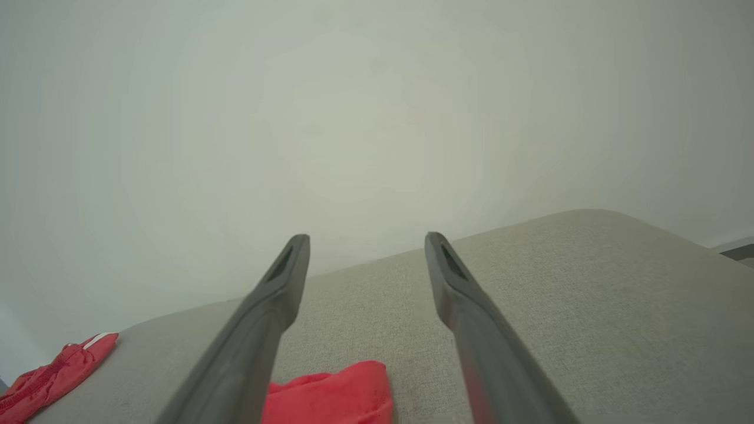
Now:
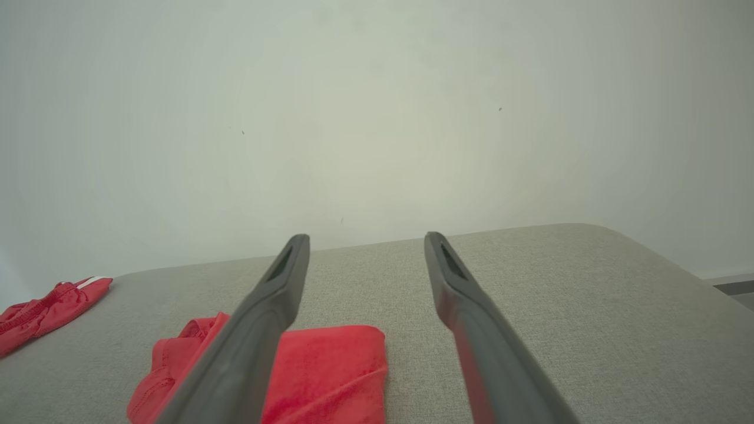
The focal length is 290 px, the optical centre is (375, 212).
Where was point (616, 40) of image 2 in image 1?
[586, 20]
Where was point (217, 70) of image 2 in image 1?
[196, 111]
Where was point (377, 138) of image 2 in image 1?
[362, 153]
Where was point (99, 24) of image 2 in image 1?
[75, 83]
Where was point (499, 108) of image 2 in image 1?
[480, 105]
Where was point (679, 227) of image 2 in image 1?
[684, 197]
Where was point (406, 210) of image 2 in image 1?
[403, 221]
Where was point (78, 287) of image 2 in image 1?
[84, 347]
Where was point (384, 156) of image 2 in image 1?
[372, 171]
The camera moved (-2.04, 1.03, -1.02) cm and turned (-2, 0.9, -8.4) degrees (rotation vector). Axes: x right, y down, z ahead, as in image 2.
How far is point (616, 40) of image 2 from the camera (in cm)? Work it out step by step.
Same point in image 1: (586, 20)
Lens distortion: too large to triangulate
Estimated depth ≈ 54.7 cm
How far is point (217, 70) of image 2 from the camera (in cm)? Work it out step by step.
Same point in image 1: (196, 111)
Lens distortion: small
With the camera's turn undone = (196, 111) rotated by (2, -0.9, 8.4) degrees = (205, 72)
Shift in x = 205 − 217 = -12 px
Pixels from centre = 205 − 375 = -170 px
Depth = (focal length × move right − pixels from centre × move ahead) / shift = (290 × (-2.04) − (-170) × (-1.02)) / (-12) = (-591.6 − 173.4) / (-12) = -765 / (-12) = 63.8 cm
